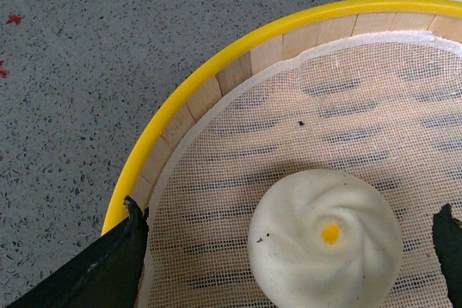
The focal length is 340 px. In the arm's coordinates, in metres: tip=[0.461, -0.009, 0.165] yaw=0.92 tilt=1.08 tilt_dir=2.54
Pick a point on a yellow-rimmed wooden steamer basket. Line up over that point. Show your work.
Yellow-rimmed wooden steamer basket: at (403, 93)
Where the gripper would land: (286, 241)
Gap right in the picture ~ 0.061 m
Gap up in the picture ~ 0.079 m
Picture right, in the arm's axes = (cos(yaw), sin(yaw)) = (cos(0.92), sin(0.92)) = (0.606, 0.796)
Picture up, in the arm's axes = (-sin(yaw), cos(yaw)) = (-0.796, 0.606)
Move = gap right * picture right + gap up * picture up = 0.061 * (0.606, 0.796) + 0.079 * (-0.796, 0.606) = (-0.026, 0.096) m
New position = tip + move = (0.461, -0.009) + (-0.026, 0.096) = (0.435, 0.087) m
Length of the move = sqrt((-0.026)**2 + 0.096**2) = 0.099 m
Lined up before the move (within 0.02 m)? 0.099 >= 0.02, so no
